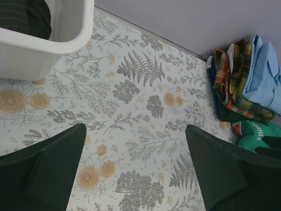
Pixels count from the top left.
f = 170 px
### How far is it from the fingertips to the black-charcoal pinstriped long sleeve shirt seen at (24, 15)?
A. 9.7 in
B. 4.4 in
A. 9.7 in

